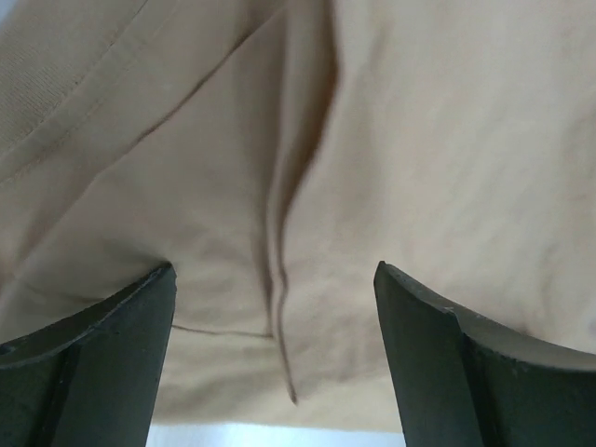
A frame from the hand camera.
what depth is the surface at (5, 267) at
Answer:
0.134 meters
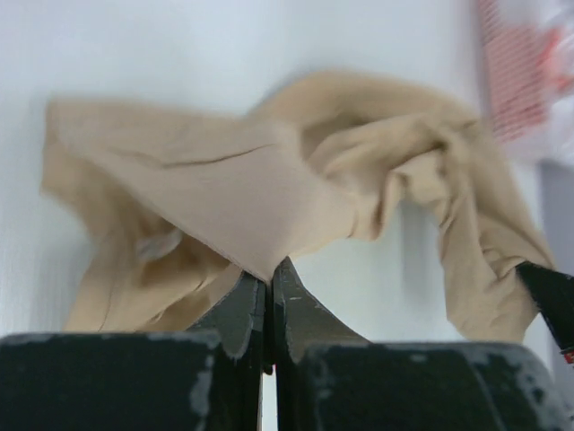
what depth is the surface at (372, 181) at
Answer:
0.370 meters
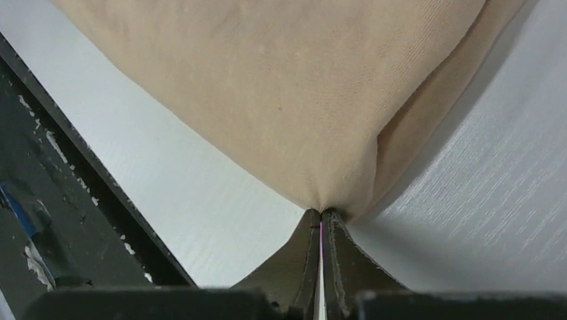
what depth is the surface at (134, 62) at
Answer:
0.216 meters
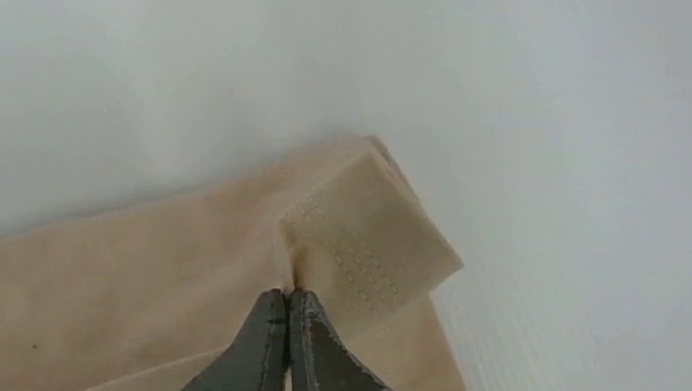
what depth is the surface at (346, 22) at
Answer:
0.252 meters
